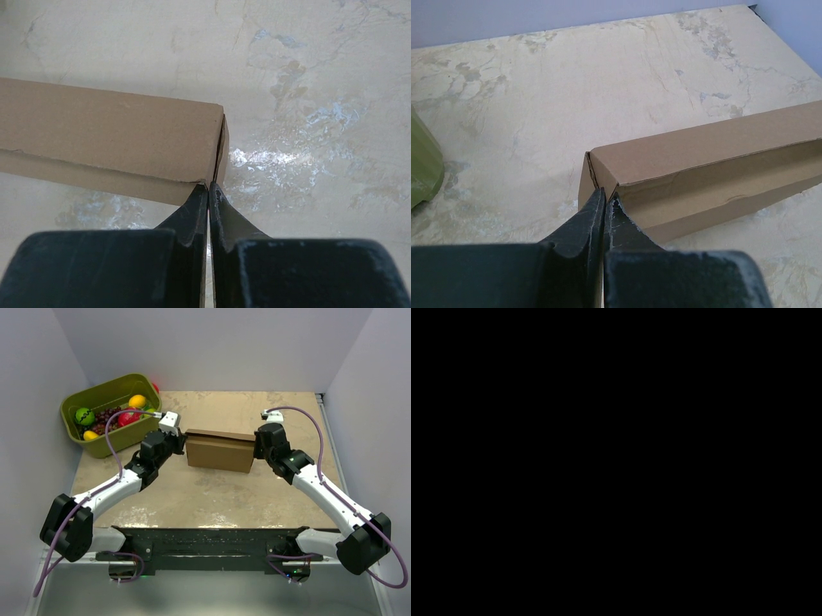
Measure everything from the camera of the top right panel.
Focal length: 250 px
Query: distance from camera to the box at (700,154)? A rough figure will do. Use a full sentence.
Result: From where the picture was taken, the box at (700,154) is about 16 cm away.
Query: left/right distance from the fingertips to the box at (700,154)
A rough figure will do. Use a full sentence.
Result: The arm's lateral step to align the jaws with the box at (700,154) is 6 cm right.
